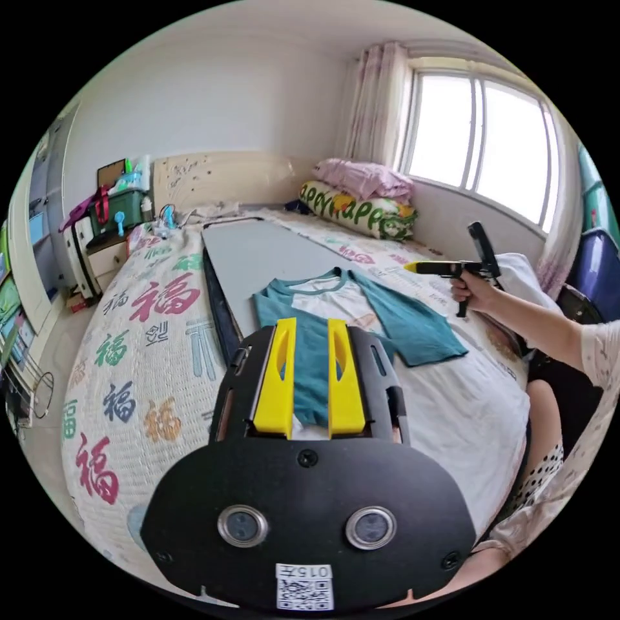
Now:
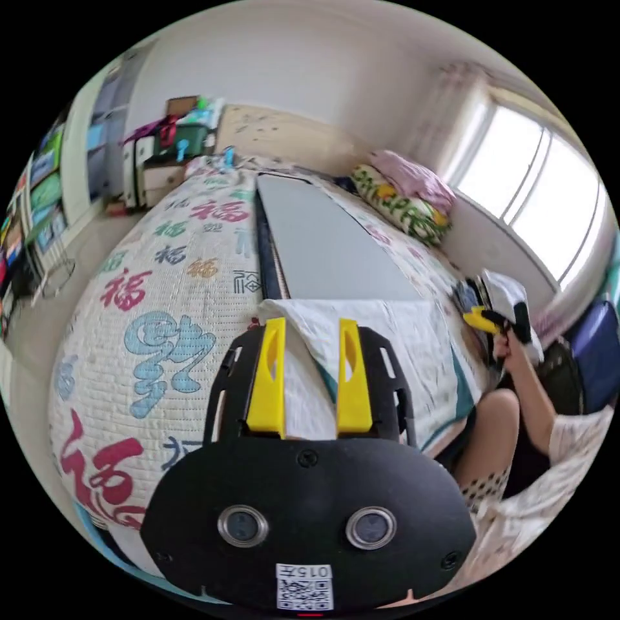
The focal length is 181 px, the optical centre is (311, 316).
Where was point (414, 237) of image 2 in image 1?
[387, 239]
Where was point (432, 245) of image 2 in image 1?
[406, 240]
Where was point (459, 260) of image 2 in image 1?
[437, 244]
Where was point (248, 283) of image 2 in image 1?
hidden
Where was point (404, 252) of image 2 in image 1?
[390, 263]
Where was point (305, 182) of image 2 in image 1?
[256, 220]
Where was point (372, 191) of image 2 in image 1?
[328, 206]
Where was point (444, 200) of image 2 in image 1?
[404, 190]
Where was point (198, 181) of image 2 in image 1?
[140, 257]
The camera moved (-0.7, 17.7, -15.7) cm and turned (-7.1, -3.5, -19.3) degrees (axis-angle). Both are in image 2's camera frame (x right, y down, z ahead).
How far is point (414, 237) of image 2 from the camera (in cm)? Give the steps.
Match in image 1: (387, 239)
Lens distortion: too large to triangulate
Estimated depth ≈ 148.4 cm
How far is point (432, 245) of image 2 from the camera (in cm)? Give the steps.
Match in image 1: (406, 240)
Lens distortion: too large to triangulate
Estimated depth ≈ 158.5 cm
